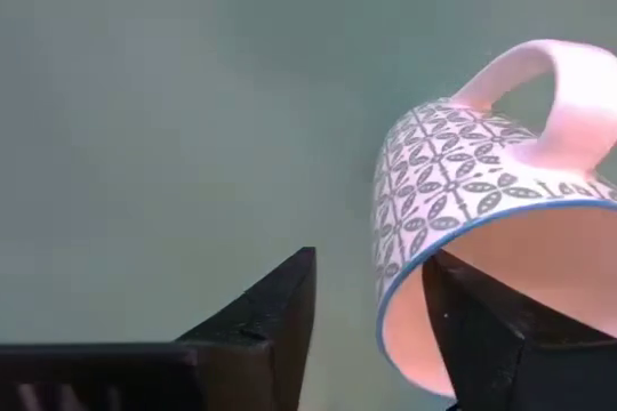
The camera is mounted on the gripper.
Prompt: In which direction and by how much should the end effector translate sideways to align with the handle?
a. 1.7 inches left b. 1.7 inches right
Response: b

Prompt: In which direction and by how much should the end effector translate sideways to align with the white blue-rimmed mug?
a. 0.9 inches right b. 0.9 inches left
Response: a

Prompt: As viewed from the wrist camera, by how much is the white blue-rimmed mug above or below the gripper's line?
a. 1.1 inches down b. 1.1 inches up
Response: b

